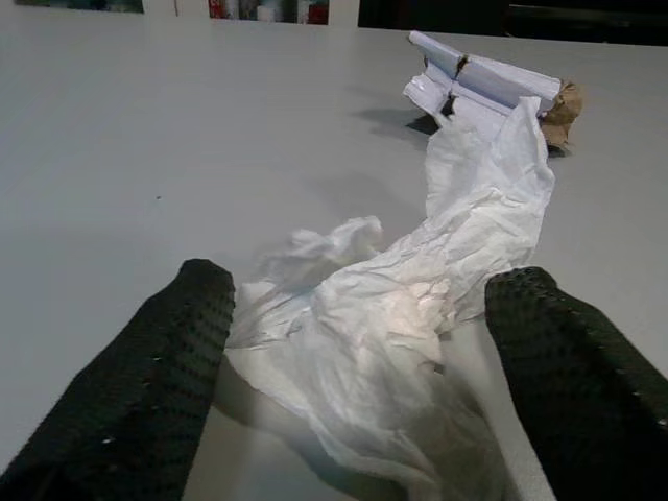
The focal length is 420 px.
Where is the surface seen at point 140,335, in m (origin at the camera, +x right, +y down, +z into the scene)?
(-0.031, 0.014, 0.067)

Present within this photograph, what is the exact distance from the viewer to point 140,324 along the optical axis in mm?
70

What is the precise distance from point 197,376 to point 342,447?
0.097 ft

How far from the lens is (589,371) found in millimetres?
67

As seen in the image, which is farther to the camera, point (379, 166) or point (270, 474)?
point (379, 166)

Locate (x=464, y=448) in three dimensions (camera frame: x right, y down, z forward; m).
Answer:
(0.024, 0.037, 0.077)

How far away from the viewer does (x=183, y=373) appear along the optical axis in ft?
0.229

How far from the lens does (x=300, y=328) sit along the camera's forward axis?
0.304 ft

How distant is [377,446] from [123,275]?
0.080 m

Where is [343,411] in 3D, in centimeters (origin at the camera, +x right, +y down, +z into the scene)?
(0.2, 3.1, 7.8)

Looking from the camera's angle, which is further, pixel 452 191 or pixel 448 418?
pixel 452 191

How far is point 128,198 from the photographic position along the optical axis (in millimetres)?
142

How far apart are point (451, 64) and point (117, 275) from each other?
18.5 centimetres

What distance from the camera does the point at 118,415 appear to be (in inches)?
2.19

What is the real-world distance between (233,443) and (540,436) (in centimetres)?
5.8

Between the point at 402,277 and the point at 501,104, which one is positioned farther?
the point at 501,104

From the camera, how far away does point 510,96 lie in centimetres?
20.8

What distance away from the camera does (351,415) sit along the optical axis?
7.7cm

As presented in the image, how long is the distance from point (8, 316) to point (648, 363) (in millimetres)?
129

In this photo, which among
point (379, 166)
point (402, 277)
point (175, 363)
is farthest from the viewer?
point (379, 166)

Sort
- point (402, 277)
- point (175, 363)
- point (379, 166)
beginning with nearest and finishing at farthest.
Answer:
point (175, 363) < point (402, 277) < point (379, 166)

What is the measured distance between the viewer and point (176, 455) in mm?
68

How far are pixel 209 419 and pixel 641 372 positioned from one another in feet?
0.254
